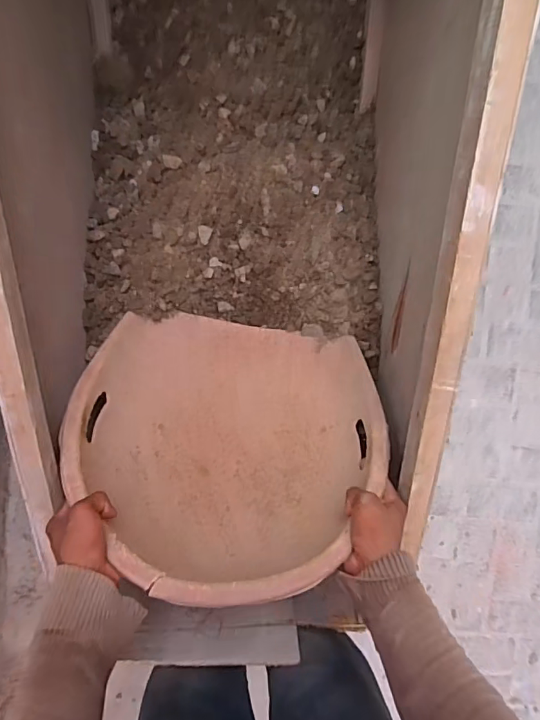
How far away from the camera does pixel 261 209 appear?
763 millimetres

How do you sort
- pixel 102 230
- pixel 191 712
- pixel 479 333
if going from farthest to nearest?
pixel 479 333 → pixel 102 230 → pixel 191 712

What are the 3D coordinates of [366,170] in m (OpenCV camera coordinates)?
(0.168, -0.331, 0.831)

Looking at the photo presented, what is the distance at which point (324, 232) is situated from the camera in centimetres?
77.3

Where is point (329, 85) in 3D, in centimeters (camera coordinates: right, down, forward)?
(10.1, -46.6, 80.9)

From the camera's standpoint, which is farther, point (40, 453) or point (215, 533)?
point (215, 533)

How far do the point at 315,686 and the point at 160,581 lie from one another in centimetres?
27.9

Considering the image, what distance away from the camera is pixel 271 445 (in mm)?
749

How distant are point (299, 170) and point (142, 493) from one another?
0.560 m

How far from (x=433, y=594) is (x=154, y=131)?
50.44 inches

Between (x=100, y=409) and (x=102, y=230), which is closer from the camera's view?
(x=100, y=409)

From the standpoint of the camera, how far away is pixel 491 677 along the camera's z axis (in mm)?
1290

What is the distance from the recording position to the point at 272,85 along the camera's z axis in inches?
29.98

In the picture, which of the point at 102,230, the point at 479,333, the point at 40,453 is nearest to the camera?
the point at 40,453

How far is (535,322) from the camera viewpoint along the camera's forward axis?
1256mm

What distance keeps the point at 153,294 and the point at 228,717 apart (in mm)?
616

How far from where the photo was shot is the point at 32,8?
1.887 feet

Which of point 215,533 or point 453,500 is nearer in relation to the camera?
point 215,533

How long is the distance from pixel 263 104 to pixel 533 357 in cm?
95.4

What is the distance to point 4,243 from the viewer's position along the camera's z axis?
44.8 cm

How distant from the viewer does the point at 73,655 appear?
428 mm

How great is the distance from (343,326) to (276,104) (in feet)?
1.225

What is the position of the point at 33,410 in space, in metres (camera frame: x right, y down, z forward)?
(-0.251, 0.054, 0.508)
